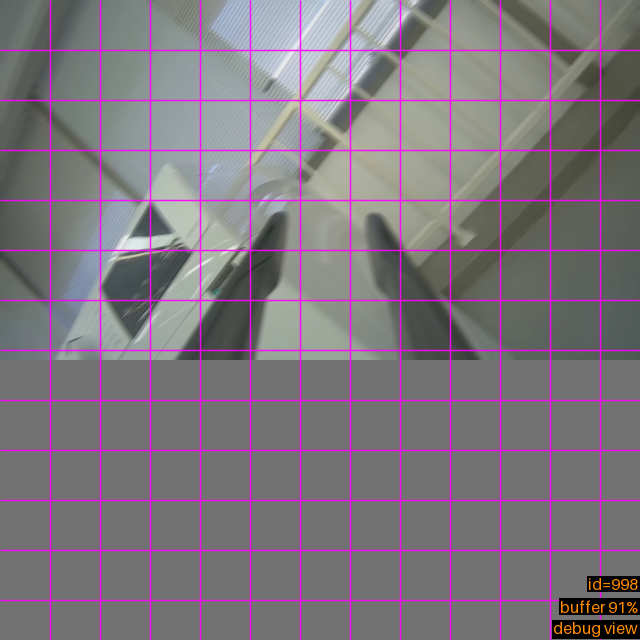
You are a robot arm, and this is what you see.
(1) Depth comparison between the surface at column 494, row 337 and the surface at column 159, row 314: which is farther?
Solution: The surface at column 494, row 337.
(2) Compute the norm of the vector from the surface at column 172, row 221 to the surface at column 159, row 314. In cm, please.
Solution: 10.0 centimeters.
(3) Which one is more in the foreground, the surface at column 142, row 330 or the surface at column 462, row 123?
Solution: The surface at column 142, row 330.
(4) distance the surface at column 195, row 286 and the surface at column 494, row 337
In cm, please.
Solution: 89.5 centimeters.
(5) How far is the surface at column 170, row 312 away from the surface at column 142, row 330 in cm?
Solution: 5.4 centimeters.
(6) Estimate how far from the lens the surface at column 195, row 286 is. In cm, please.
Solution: 25.4 centimeters.
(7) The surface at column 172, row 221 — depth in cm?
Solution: 27.7 centimeters.
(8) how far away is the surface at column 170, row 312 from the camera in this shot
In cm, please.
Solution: 26.0 centimeters.
